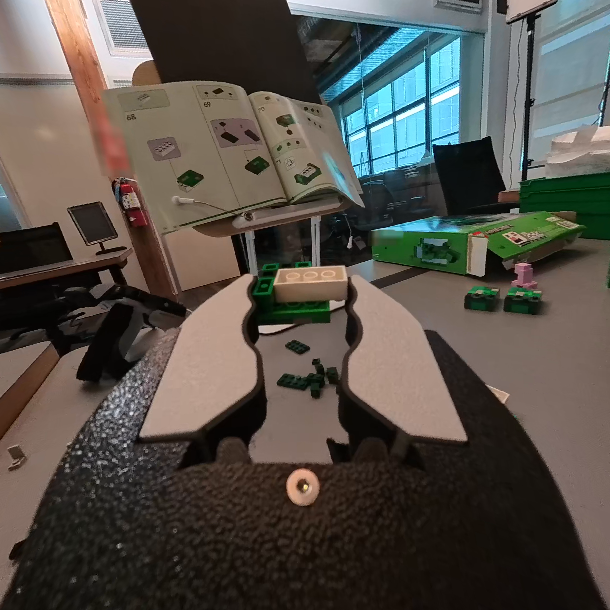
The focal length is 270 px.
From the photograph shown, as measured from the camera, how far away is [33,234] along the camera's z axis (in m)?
1.99

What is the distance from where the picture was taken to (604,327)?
0.29 metres

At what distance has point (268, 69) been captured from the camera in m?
0.43

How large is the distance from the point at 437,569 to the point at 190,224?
366mm

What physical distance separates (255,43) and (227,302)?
52.6cm

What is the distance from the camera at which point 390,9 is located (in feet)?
8.62

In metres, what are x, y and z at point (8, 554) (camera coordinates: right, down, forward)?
(-0.181, 0.152, 0.168)

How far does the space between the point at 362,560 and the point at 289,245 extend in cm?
395.4

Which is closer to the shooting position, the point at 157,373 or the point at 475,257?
the point at 157,373

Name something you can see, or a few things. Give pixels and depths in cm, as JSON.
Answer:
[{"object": "open instruction booklet", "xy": [221, 154], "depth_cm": 35.4}, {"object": "cream brick", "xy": [310, 284], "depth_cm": 11.7}, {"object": "bright green plate", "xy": [292, 312], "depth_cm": 11.8}, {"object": "green set box", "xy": [467, 246], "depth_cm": 47.1}]

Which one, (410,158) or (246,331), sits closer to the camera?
(246,331)

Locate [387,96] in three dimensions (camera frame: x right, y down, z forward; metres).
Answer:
(1.419, -3.640, 4.668)

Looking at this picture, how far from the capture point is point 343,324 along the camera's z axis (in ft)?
1.29

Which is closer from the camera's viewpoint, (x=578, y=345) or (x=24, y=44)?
(x=578, y=345)

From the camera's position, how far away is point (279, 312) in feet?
0.39

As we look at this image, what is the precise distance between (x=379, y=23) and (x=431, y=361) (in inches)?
154.43

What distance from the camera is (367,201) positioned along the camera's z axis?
3.74 m

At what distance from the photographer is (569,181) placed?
0.58 m
